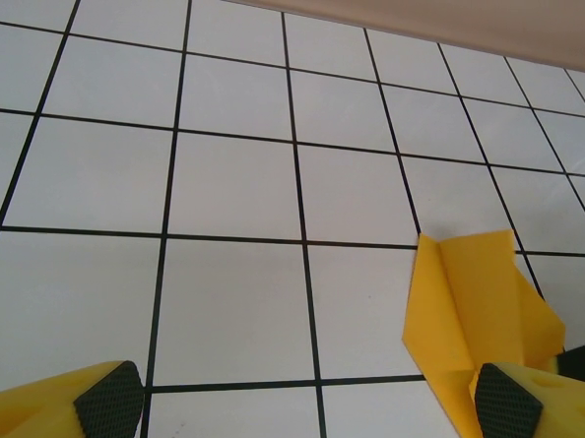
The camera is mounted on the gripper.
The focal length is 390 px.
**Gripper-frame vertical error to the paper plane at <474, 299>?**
91 mm down

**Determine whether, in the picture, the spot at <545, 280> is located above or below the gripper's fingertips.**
Above

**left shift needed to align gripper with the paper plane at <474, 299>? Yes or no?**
No

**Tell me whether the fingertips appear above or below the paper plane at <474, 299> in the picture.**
Below

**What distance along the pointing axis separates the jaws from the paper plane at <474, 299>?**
162 mm

